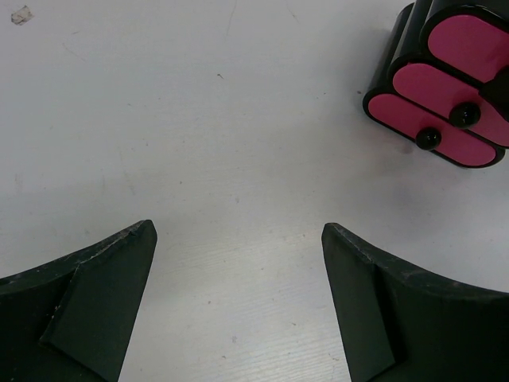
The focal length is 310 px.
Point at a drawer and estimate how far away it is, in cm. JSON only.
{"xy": [390, 109], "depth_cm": 41.1}
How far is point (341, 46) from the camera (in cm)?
48.3
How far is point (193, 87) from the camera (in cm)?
41.2
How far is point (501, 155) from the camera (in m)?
0.40
